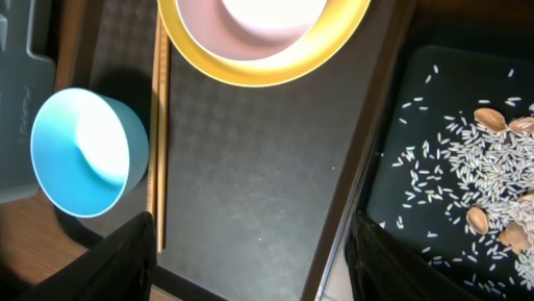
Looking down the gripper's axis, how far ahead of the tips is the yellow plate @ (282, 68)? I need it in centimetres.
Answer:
Around 19.1 centimetres.
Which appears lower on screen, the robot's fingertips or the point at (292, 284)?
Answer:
The point at (292, 284).
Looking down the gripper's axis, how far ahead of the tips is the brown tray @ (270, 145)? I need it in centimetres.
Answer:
Around 18.6 centimetres.
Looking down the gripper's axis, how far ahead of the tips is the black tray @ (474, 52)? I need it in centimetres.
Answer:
Around 16.5 centimetres.
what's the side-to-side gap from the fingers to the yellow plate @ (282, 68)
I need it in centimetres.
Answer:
2.7 centimetres right.
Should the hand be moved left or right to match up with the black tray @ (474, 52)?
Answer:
Right.
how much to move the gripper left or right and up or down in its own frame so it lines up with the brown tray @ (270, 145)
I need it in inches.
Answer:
0.7 inches right, 2.8 inches down.
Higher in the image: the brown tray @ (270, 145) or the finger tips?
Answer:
The brown tray @ (270, 145).
